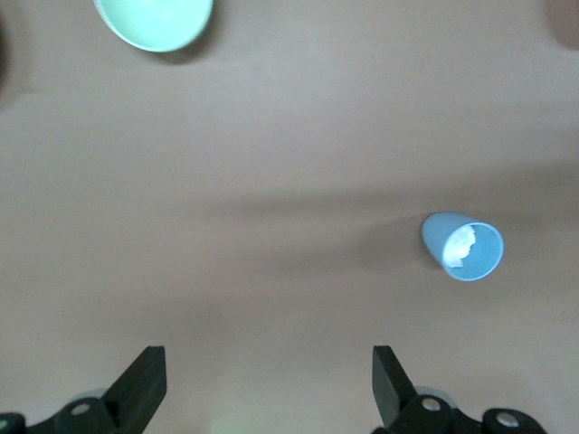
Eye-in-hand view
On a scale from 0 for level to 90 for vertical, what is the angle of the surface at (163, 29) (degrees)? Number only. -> 20
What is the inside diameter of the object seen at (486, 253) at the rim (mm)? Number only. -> 76
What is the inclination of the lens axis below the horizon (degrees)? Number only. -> 74
